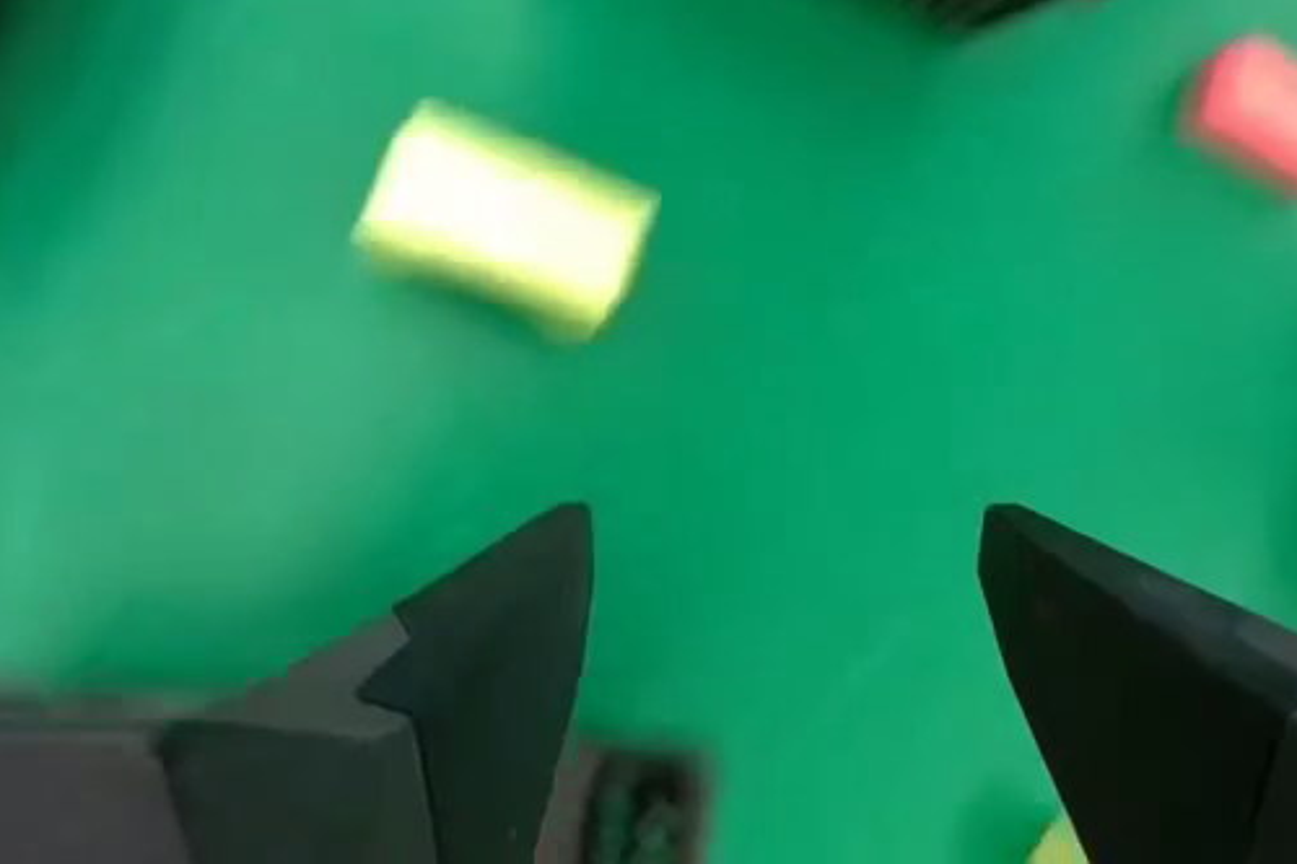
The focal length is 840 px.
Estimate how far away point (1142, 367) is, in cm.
30.4
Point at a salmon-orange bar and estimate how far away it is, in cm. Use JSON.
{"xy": [1282, 115], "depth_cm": 30.7}
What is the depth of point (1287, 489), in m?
0.32
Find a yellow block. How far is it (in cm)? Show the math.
Position in the image: (491, 214)
Endpoints: (380, 168), (635, 272)
Apparent size = √((635 - 380)² + (272 - 168)²) = 275 px
True size ≈ 6.9 cm
Depth = focal length × true size / apparent size = 840 × 6.9 / 275 = 21.1 cm
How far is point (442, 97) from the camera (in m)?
0.24
